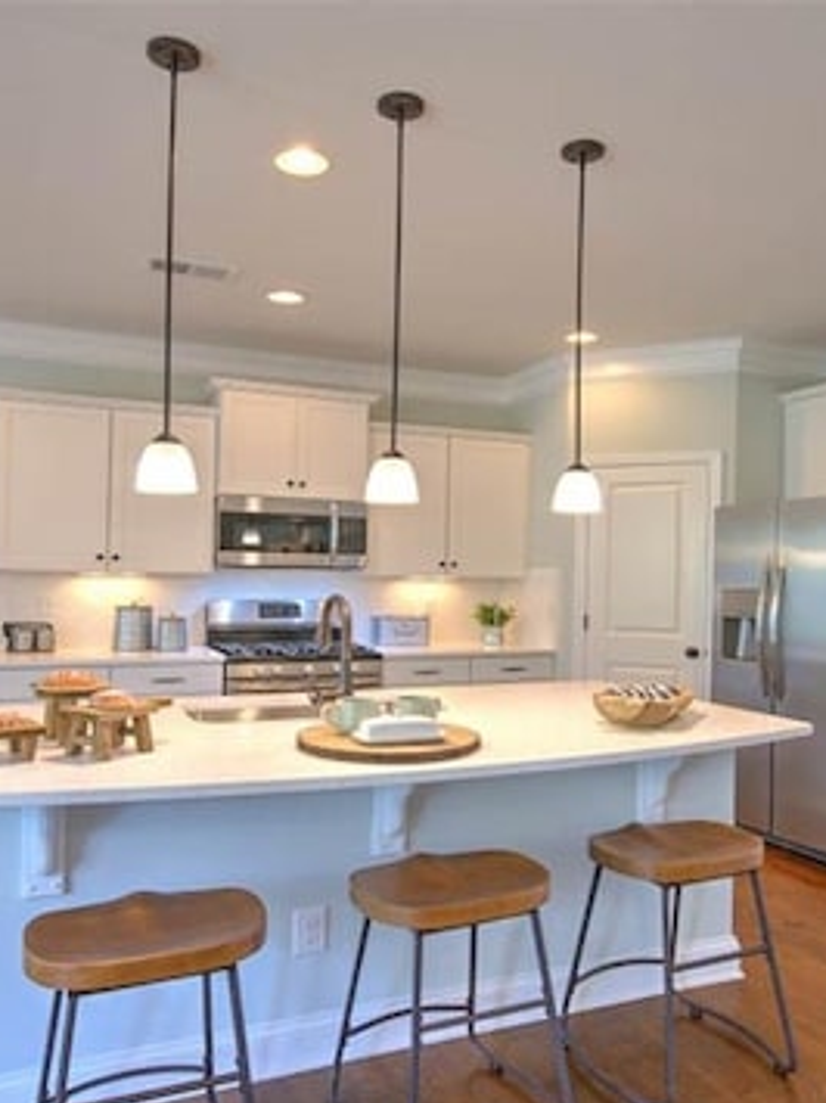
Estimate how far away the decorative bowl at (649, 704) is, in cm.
255.3
